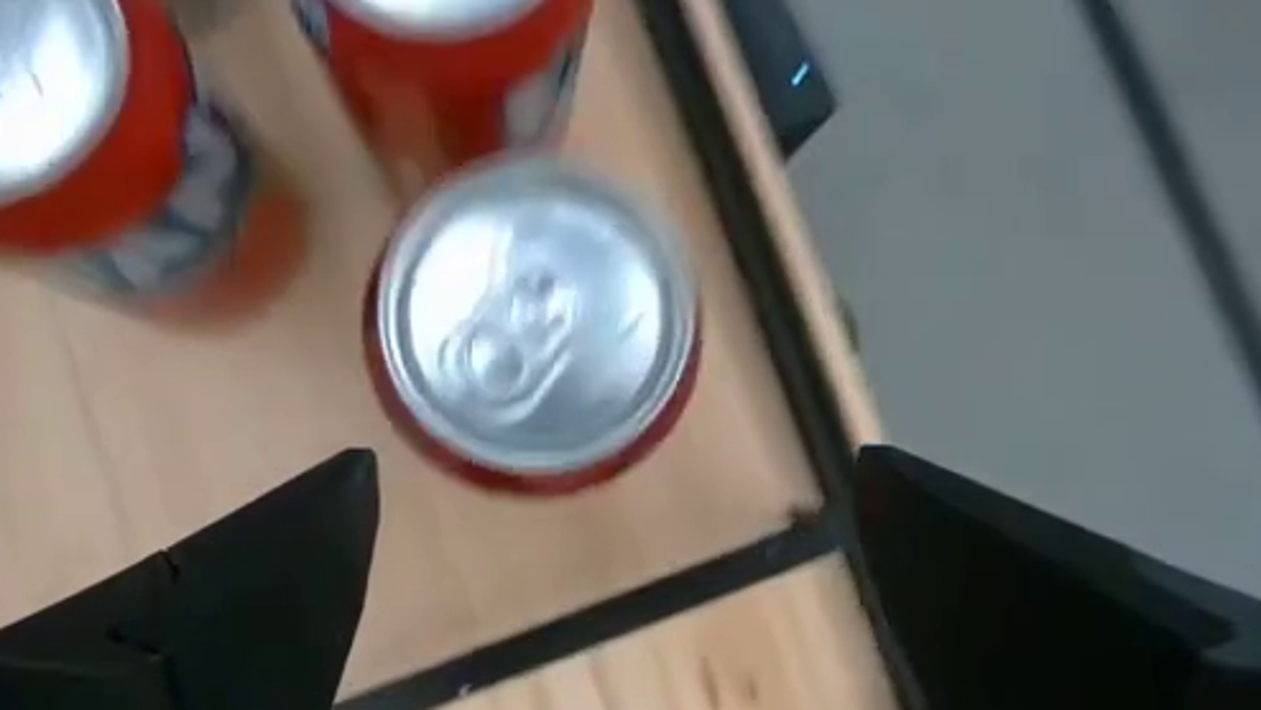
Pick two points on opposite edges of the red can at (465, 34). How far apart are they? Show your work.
True size ~ 5.5 cm
Edges: (307, 34), (583, 34)
Apparent size = 583 - 307 = 276 px
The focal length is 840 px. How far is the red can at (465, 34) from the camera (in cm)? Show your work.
Distance from the camera = focal length * true size / apparent size = 840 * 5.5 / 276 = 16.7 cm
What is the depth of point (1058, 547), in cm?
7.6
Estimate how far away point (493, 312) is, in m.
0.148
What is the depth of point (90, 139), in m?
0.148
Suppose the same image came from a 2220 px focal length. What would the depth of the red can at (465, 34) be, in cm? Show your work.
Distance from the camera = focal length * true size / apparent size = 2220 * 5.5 / 276 = 44.2 cm
